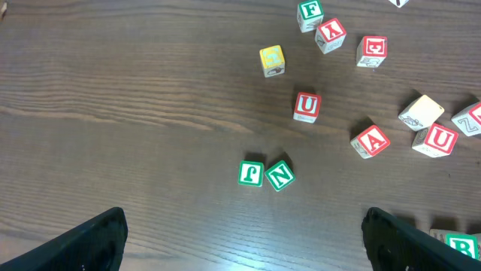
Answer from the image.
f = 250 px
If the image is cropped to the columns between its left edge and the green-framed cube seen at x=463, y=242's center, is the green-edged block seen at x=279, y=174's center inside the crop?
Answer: yes
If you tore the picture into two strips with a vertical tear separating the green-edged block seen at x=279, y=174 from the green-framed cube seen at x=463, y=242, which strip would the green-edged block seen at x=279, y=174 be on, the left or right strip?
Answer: left
